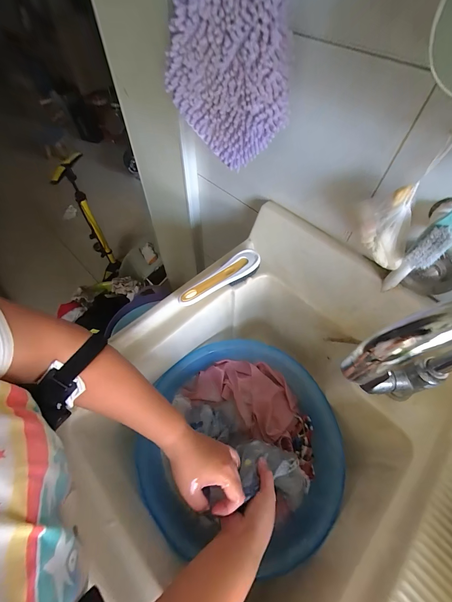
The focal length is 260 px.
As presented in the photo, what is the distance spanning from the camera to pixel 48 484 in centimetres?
22.3

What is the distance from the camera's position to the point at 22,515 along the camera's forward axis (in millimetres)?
190

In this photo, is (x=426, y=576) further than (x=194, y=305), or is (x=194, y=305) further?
(x=194, y=305)

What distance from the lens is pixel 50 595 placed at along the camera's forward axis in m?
0.187

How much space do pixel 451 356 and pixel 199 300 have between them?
1.237ft

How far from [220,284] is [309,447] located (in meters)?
0.358

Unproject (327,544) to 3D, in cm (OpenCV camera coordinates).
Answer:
(15.2, 36.4, 38.2)

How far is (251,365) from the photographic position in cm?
58.2

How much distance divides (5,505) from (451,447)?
0.507 meters

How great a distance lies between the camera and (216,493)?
0.349 meters

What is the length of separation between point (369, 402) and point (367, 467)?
0.398 feet

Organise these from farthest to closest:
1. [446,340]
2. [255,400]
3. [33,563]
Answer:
[255,400] > [33,563] > [446,340]

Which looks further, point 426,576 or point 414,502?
point 414,502

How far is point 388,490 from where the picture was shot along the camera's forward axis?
36.5 centimetres

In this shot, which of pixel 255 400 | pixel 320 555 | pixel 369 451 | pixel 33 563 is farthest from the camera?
pixel 255 400

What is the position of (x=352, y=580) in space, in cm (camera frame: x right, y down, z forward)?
(15.1, 33.3, 30.4)

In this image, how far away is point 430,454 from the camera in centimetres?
35.9

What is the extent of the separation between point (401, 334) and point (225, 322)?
1.469 ft

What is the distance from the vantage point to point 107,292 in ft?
4.369

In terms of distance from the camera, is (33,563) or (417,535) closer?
(33,563)

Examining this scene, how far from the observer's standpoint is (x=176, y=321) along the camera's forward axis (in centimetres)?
47.9

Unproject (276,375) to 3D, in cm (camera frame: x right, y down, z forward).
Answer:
(11.2, 16.4, 56.1)

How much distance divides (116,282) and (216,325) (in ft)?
3.018
